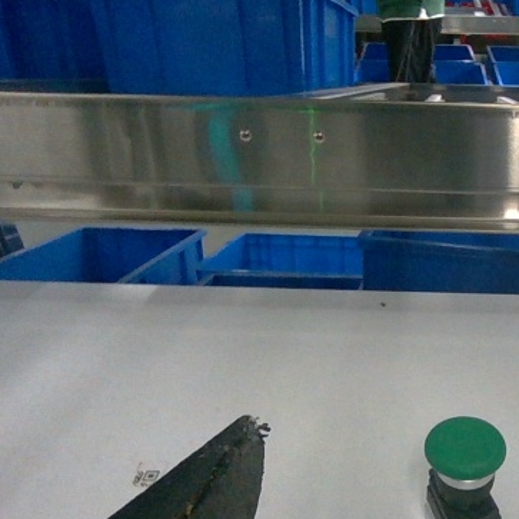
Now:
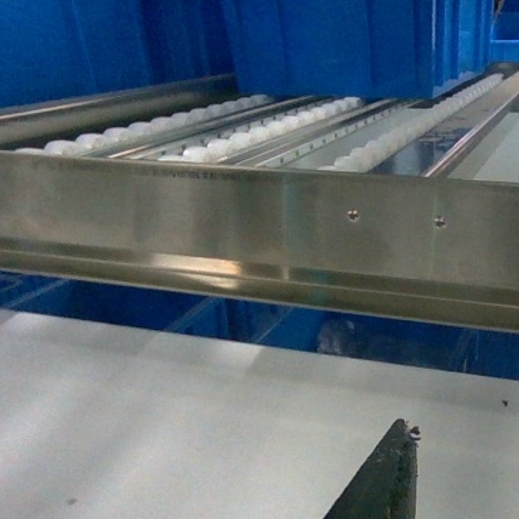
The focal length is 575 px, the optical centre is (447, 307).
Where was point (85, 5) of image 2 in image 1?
out of view
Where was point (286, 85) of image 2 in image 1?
[161, 86]
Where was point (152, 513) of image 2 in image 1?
[64, 402]
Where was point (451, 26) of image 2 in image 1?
[317, 38]
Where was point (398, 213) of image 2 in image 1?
[282, 131]
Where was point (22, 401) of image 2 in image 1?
out of view
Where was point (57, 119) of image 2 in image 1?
out of view
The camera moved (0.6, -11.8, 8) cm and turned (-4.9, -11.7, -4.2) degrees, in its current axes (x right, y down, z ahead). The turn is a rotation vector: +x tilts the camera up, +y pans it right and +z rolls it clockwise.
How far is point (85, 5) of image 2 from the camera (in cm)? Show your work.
Match in image 1: out of view, so can't triangulate
Estimated depth ~ 70.9 cm
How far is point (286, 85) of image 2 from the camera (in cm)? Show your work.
Match in image 1: (161, 86)
Lens distortion: small
Corrected for the turn = (161, 86) rotated by (4.9, 11.7, 4.2) degrees = (306, 31)
Shift in y = 31 - 85 = -54 px
Pixels from centre = 31 - 307 = -276 px
Depth = (focal length * move down - pixels from centre * move ahead) / shift = (575 * (-11.8) - (-276) * 8) / (-54) = (-6785 - (-2208)) / (-54) = -4577 / (-54) = 84.8 cm
